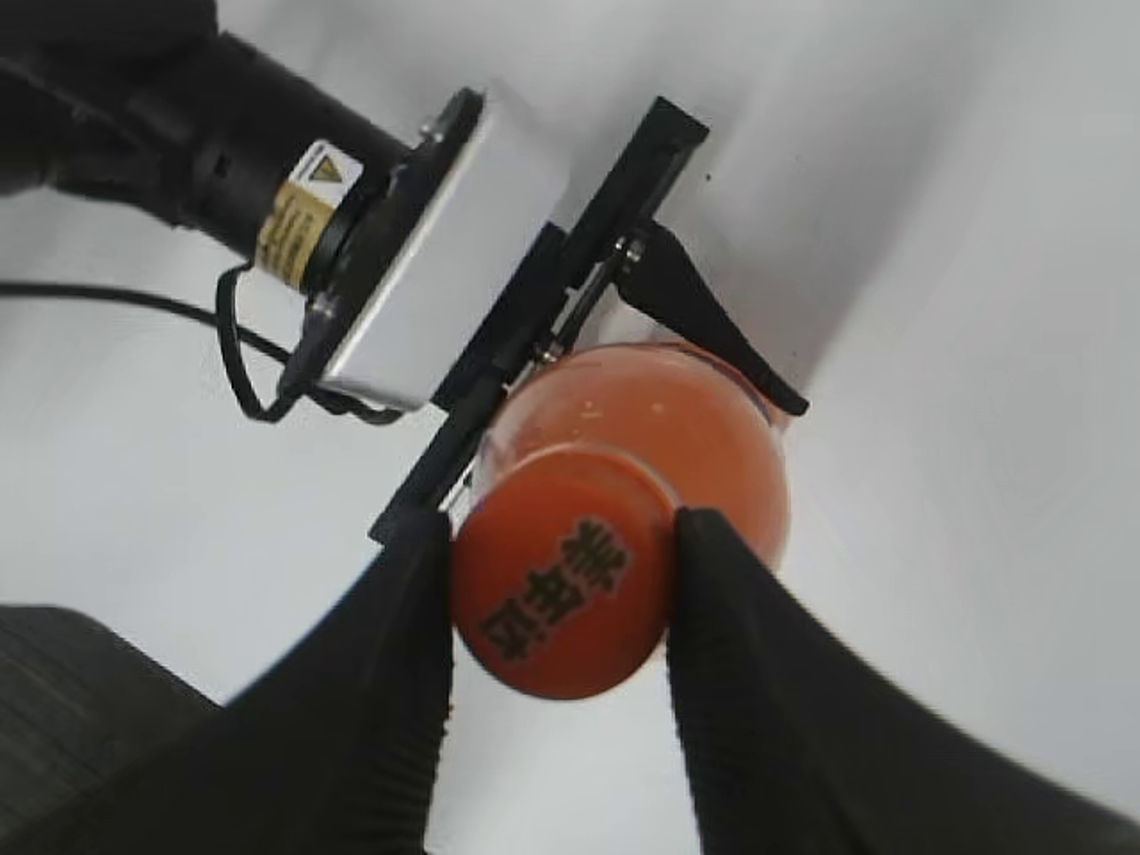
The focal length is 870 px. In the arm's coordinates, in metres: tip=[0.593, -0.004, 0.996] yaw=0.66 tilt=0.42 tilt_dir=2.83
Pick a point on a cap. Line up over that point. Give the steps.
Cap: at (561, 594)
Going straight down, the gripper lands at: (565, 581)
Error right in the image ≈ 0.001 m
Error up in the image ≈ 0.000 m
Image right, in the arm's axes = (cos(yaw), sin(yaw)) = (cos(0.66), sin(0.66)) = (0.790, 0.613)
Image up, in the arm's axes = (-sin(yaw), cos(yaw)) = (-0.613, 0.790)
Move = error right * image right + error up * image up = 0.001 * (0.790, 0.613) + 0.000 * (-0.613, 0.790) = (0.001, 0.001) m
Goal = tip + move = (0.593, -0.004) + (0.001, 0.001) = (0.594, -0.003) m
Distance to move = sqrt(0.001^2 + 0.001^2) = 0.001 m
Lined up to begin with (within 0.02 m)? 0.001 < 0.02, so yes
